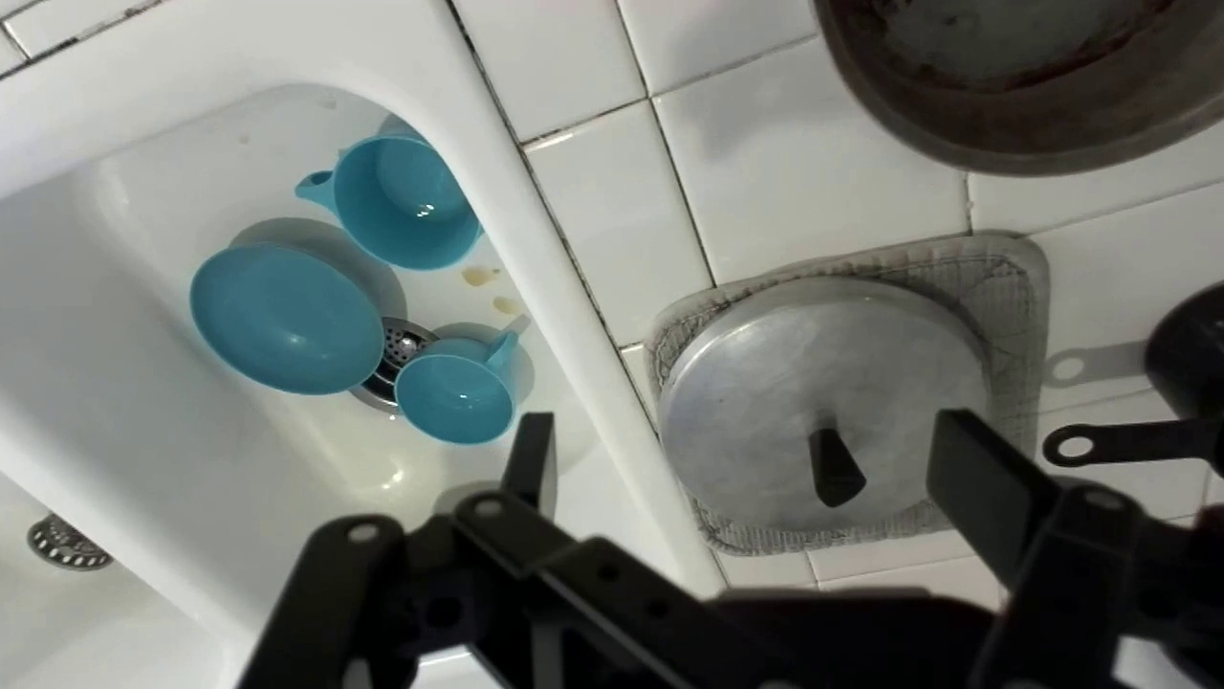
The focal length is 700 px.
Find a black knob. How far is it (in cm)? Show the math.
Position in the image: (835, 469)
Edges: (810, 434), (849, 499)
Size in pixels = sqrt((849 - 810)^2 + (499 - 434)^2) = 76 px
Actual size: about 3.4 cm
Distance from the camera = focal length * actual size / size in pixels = 700 * 3.4 / 76 = 31.3 cm
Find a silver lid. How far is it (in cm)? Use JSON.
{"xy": [755, 373], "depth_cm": 31.1}
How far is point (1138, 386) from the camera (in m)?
0.346
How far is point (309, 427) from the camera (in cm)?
65.0
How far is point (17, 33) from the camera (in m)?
0.266
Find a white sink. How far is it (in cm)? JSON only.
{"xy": [535, 250], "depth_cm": 31.3}
